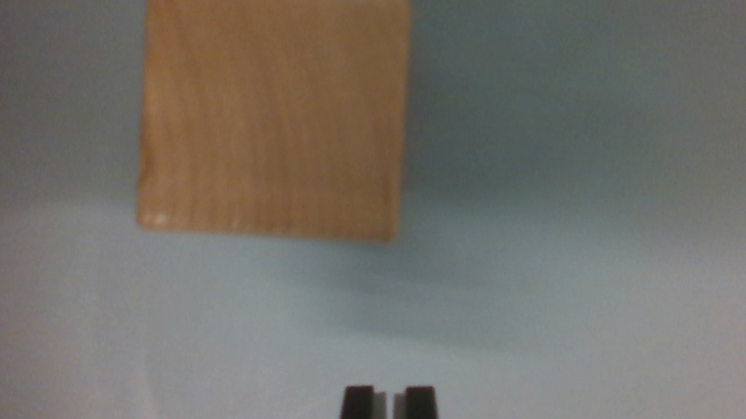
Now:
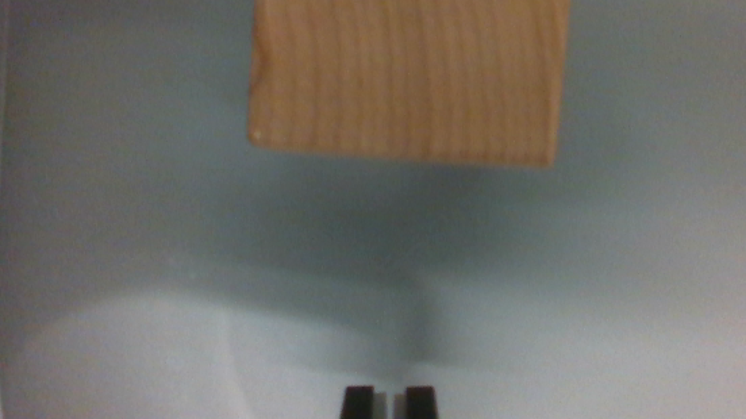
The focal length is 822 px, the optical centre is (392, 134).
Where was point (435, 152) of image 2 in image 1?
[293, 232]
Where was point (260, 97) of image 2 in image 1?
[147, 190]
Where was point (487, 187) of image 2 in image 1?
[369, 240]
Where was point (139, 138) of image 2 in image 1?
[67, 202]
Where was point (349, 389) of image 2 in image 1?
on the gripper
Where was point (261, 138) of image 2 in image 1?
[149, 223]
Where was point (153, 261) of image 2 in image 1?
[80, 307]
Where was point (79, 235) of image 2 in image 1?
[15, 286]
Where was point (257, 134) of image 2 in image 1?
[146, 219]
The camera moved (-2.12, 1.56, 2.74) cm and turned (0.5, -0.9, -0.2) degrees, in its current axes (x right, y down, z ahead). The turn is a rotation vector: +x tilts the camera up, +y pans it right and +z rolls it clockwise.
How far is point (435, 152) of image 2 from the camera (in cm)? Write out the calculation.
Same point in image 1: (293, 232)
Lens distortion: small
Without the rotation = (293, 232) rotated by (-0.5, 0.9, 0.2) degrees = (306, 239)
Shift in x = 306 - 435 = -129 px
Pixels from centre = 306 - 392 = -86 px
Depth = (focal length * move right - pixels from centre * move ahead) / shift = (822 * (-2.12) - (-86) * 2.74) / (-129) = (-1742.64 - (-235.64)) / (-129) = -1507 / (-129) = 11.7 cm
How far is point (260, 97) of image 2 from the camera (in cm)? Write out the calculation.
Same point in image 1: (147, 190)
Lens distortion: small
Without the rotation = (147, 190) rotated by (-0.5, 0.9, 0.2) degrees = (161, 196)
Shift in x = 161 - 260 = -99 px
Pixels from centre = 161 - 392 = -231 px
Depth = (focal length * move right - pixels from centre * move ahead) / shift = (822 * (-2.12) - (-231) * 2.74) / (-99) = (-1742.64 - (-632.94)) / (-99) = -1109.7 / (-99) = 11.2 cm
